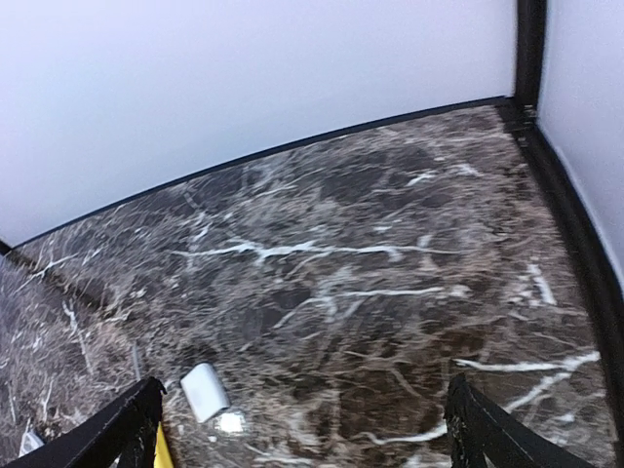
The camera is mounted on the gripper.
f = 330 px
Prompt: Is the spot at [233, 159] farther from the camera than the spot at [201, 238]?
1) Yes 2) No
Response: 1)

Prompt: Which is further off, the spot at [344, 26] or the spot at [349, 113]?
1) the spot at [344, 26] 2) the spot at [349, 113]
Response: 2)

Prompt: Say the depth of the spot at [361, 304].
1) 10.7 inches 2) 7.5 inches
Response: 1)

Prompt: Estimate the camera's range to the spot at [385, 359].
1) 4.3 inches 2) 20.7 inches 3) 2.0 inches 4) 9.5 inches
Response: 4)

Prompt: What depth does the camera see the spot at [552, 99] at?
1) 11.9 inches 2) 19.9 inches
Response: 1)

Prompt: how far apart the spot at [344, 26] and the spot at [385, 359]
1) 26.6 inches 2) 12.7 inches
Response: 2)

